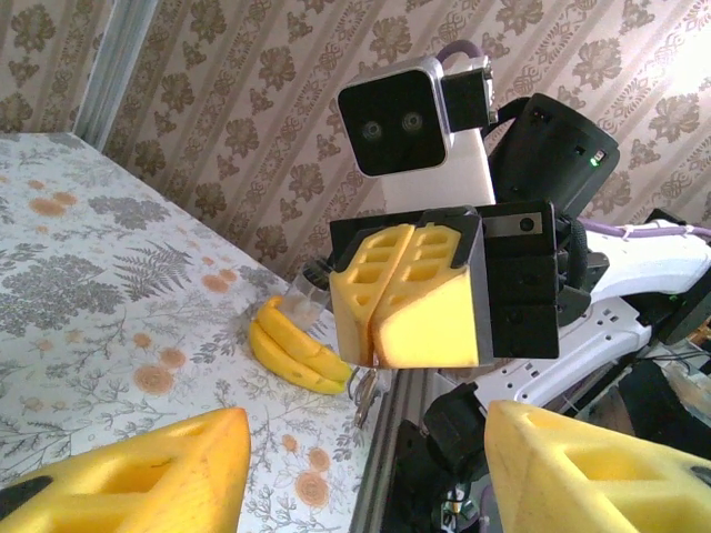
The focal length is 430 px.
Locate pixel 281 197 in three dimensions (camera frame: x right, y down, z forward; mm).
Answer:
(-142, -128, 791)

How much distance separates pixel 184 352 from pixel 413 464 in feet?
0.994

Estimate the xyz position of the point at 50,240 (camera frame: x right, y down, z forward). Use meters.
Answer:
(-0.382, -0.033, 0.530)

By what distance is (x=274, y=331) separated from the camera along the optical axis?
557 mm

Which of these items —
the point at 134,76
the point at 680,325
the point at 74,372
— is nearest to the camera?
the point at 74,372

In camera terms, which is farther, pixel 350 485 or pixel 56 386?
pixel 350 485

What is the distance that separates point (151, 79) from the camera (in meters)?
0.775

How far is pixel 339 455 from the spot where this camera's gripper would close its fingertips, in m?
0.461

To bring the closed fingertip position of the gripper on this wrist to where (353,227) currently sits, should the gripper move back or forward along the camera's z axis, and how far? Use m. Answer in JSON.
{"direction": "forward", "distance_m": 0.112}

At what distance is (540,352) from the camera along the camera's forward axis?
0.603 feet

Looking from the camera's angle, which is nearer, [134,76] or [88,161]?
[88,161]

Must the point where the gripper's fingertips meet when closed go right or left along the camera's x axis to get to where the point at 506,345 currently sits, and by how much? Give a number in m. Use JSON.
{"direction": "right", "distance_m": 0.062}

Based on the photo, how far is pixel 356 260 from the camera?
0.163m

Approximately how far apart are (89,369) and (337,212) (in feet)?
1.534

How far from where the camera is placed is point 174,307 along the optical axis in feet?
1.843

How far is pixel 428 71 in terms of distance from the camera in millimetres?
167

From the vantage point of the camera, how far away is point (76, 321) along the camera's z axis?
1.497 feet

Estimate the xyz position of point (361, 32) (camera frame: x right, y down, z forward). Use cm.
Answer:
(0.4, -37.4, 68.5)

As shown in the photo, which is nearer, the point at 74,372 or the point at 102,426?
the point at 102,426

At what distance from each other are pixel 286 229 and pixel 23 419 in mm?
516

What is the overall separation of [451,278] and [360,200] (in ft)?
2.101

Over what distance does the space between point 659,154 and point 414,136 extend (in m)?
0.655

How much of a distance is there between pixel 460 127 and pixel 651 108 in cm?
63.0

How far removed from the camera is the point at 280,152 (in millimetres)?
767

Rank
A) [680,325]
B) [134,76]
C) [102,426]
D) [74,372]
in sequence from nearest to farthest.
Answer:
[102,426], [74,372], [680,325], [134,76]

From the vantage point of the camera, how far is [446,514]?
0.520 metres

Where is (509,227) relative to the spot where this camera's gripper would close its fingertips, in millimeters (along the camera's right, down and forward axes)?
(64, -52, 96)
